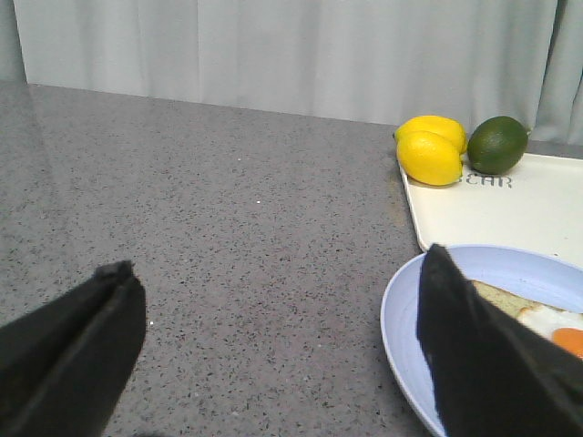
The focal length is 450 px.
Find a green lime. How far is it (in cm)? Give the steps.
Pixel: (496, 145)
Edges: (478, 127), (515, 163)
Size in the image = √((515 − 478)² + (163 − 127)²) = 52 px
Physical size ≈ 6.3 cm
Distance = focal length × physical size ÷ size in the image = 450 × 6.3 ÷ 52 = 54.5 cm
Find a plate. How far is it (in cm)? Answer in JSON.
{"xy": [535, 277], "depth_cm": 39.0}
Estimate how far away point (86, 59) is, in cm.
71.2
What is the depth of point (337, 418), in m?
0.278
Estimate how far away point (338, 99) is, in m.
0.711
